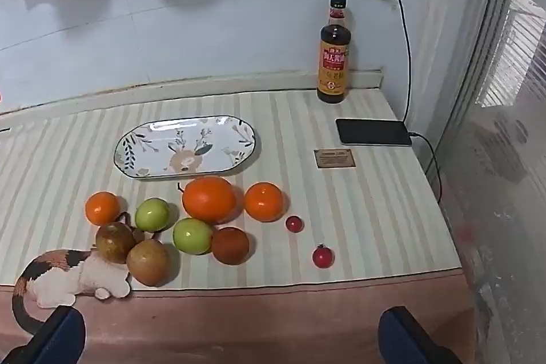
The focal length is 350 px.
<question>Which edge of the photo, right or left, is the green apple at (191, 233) farther from?</question>
<answer>right</answer>
<question>Suppose the picture is mirrored top-to-bottom. Is the black phone then to the left or right of the large orange at (209, 199)?</question>
<answer>right</answer>
<question>With y growing downward, would a filter keeping objects whose y is greater than the y of the black phone keep the large orange at (209, 199)?</question>
<answer>yes</answer>
<question>To switch this shot from landscape to portrait, suppose you rotate it a quarter turn to the right, clockwise. Would the green apple then sit above or below the black phone?</question>
<answer>above</answer>
<question>Turn the image a quarter turn anticlockwise: which of the black phone or the green apple is then nearer the right-hand edge?</question>
<answer>the green apple</answer>
